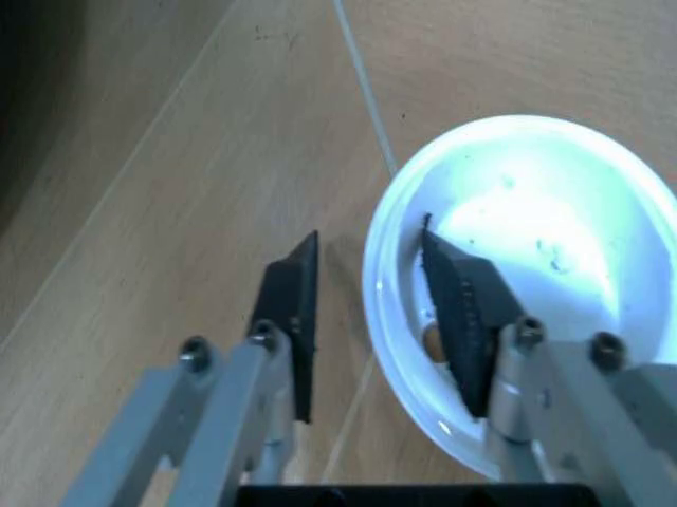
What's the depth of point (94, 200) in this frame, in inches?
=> 6.4
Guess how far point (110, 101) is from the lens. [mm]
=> 176
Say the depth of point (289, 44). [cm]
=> 16.8
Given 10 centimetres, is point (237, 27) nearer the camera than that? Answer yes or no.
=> No
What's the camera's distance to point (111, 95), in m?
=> 0.177
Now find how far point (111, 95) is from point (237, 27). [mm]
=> 72
